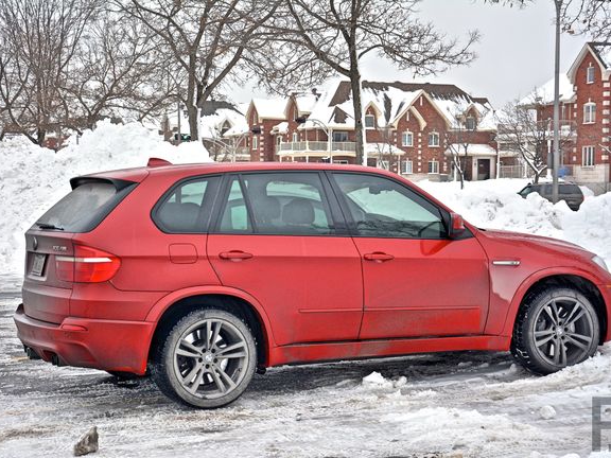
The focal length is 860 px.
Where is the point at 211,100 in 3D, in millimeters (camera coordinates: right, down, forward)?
(-3727, -5117, 34103)

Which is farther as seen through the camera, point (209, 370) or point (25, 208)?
point (25, 208)

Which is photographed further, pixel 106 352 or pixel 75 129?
pixel 75 129

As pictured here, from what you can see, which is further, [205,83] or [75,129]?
[75,129]

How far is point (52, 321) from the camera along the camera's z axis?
567 centimetres

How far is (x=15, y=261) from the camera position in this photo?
55.1 ft

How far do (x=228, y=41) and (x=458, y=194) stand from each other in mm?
9304

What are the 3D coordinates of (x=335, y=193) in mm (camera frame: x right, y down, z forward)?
(222, -261, 6304)

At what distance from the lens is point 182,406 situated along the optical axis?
5.82 meters

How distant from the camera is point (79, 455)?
4.74 meters

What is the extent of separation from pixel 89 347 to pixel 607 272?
4028 millimetres

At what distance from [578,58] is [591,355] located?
62.7 m

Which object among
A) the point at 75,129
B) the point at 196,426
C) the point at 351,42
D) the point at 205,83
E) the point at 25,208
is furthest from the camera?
the point at 75,129

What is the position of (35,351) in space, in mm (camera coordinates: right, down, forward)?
(-1841, 835, 5860)

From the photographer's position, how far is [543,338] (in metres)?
6.54

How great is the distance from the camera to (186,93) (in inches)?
1481

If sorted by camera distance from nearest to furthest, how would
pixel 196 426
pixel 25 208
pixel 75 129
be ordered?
pixel 196 426
pixel 25 208
pixel 75 129

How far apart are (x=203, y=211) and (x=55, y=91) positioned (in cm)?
3403

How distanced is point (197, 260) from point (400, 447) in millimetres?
1840

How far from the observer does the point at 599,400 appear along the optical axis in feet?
18.5

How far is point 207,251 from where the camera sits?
5.71 metres

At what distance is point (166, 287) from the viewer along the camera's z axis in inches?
219

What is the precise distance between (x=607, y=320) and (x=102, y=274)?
12.8 feet
